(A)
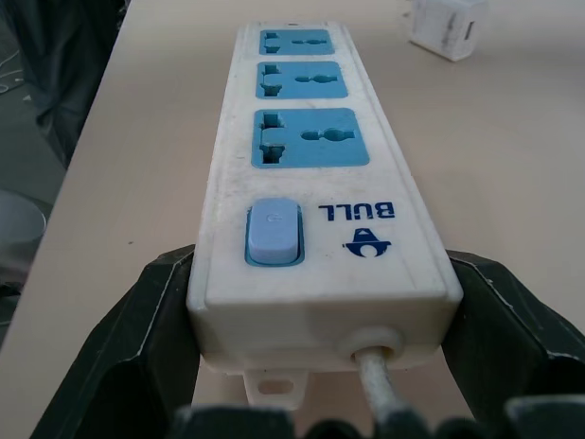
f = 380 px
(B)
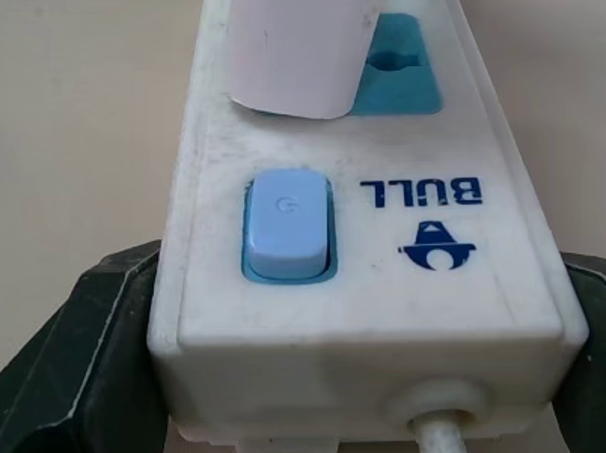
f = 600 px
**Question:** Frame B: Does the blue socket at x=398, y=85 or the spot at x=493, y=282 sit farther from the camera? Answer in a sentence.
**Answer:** Seen from the camera, of the blue socket at x=398, y=85 and the spot at x=493, y=282 the further one is the blue socket at x=398, y=85.

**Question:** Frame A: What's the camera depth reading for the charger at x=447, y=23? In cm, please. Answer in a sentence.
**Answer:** Looking through the camera, the charger at x=447, y=23 is about 23.6 centimetres away.

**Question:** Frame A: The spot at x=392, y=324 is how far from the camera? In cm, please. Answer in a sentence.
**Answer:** The distance between the lens and the spot at x=392, y=324 is 7.5 centimetres.

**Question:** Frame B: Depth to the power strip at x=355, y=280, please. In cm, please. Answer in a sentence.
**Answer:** From where the picture was taken, the power strip at x=355, y=280 is about 7.7 centimetres away.

